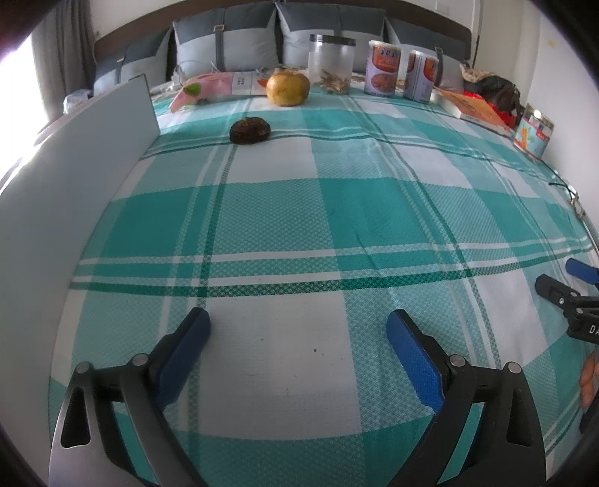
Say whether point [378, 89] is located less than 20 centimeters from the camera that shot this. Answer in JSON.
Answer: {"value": false}
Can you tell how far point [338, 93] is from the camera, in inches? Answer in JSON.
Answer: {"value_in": 13.7}
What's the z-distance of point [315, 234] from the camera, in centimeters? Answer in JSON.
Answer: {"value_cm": 14.6}
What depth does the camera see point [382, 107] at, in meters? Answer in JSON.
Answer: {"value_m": 0.313}
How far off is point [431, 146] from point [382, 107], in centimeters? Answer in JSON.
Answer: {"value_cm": 13.3}
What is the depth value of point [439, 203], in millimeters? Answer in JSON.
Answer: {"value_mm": 168}
